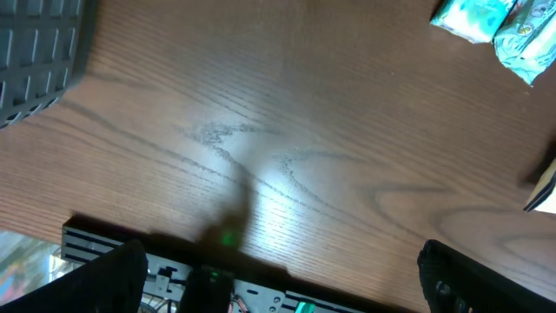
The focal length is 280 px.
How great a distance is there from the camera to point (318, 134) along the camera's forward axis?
1.053 ft

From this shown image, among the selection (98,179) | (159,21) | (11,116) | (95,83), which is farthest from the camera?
(98,179)

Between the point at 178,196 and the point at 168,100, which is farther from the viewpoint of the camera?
the point at 178,196

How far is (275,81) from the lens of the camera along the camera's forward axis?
30.0 cm

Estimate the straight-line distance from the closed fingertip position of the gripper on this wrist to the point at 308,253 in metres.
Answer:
0.310

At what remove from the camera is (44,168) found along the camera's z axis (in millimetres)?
353

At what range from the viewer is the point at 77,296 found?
0.068 m

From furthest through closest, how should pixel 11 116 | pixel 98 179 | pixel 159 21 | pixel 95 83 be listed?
pixel 98 179 → pixel 95 83 → pixel 159 21 → pixel 11 116

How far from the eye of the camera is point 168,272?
0.374m

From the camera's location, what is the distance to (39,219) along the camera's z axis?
0.384m

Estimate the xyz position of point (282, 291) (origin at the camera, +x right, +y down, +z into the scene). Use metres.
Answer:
(0.003, 0.184, 0.384)

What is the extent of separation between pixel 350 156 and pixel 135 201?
0.913 feet

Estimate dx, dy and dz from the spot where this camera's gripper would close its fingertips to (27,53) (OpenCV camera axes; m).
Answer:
(-0.182, -0.109, 0.107)

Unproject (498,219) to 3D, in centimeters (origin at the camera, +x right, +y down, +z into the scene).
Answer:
(27.6, 7.9, 35.4)

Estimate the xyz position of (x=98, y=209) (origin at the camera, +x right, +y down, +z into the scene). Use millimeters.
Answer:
(-243, 70, 374)

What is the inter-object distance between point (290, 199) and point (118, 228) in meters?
0.240

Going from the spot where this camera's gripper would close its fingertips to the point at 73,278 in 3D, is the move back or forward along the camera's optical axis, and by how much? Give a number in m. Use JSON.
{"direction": "back", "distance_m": 0.026}

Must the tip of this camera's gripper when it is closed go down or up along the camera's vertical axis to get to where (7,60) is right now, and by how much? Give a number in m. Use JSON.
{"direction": "up", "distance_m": 0.098}

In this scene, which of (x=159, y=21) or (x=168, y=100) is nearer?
(x=159, y=21)

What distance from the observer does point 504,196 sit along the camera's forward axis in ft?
1.119

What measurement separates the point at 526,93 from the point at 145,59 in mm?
403

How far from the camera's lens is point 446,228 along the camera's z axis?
14.26 inches

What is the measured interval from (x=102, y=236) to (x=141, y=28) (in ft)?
0.880

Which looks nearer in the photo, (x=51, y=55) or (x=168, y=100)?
(x=51, y=55)

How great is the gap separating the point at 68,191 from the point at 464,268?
0.437m

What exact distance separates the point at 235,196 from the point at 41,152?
246 millimetres

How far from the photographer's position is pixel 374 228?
1.201ft
